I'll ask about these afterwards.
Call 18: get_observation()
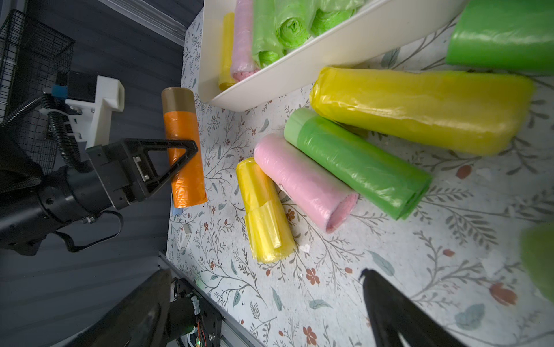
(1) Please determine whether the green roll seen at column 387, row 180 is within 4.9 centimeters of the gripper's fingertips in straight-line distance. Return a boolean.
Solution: False
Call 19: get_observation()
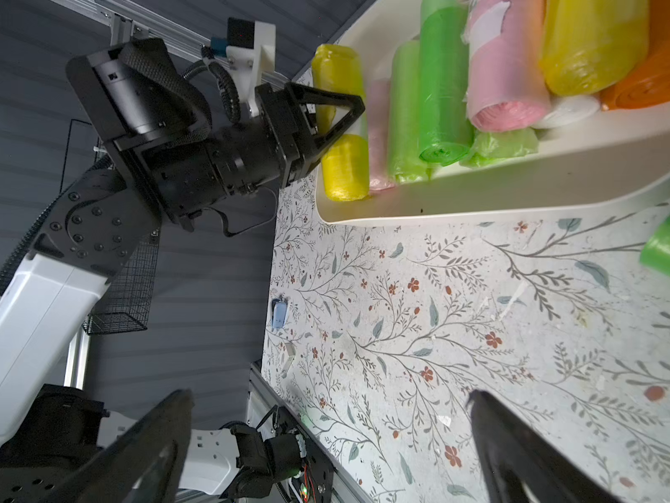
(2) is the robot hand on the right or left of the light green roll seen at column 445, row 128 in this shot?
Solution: left
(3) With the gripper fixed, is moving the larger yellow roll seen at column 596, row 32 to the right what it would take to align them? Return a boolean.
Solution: False
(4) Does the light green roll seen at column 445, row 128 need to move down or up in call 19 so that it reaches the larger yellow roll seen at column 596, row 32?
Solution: up
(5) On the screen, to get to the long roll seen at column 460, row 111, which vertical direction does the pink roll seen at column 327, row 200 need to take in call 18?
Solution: up
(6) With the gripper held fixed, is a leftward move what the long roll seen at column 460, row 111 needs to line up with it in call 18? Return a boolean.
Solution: True
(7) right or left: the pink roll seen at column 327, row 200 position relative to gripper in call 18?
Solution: right
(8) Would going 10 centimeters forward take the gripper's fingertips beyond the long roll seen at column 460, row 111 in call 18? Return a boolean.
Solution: True
